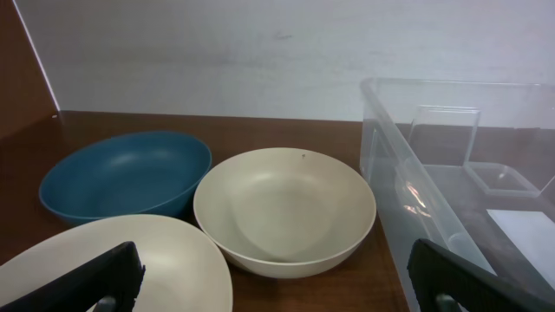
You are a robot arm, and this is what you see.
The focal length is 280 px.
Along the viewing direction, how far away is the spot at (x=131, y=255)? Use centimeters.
Around 9.0 cm
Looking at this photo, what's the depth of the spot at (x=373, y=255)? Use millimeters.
Around 304 mm
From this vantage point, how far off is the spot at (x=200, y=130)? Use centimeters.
Around 57.3 cm
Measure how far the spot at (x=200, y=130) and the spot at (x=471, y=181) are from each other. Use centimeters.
Around 48.1 cm
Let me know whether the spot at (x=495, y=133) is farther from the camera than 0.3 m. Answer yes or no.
Yes
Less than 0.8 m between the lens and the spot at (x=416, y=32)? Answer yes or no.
Yes
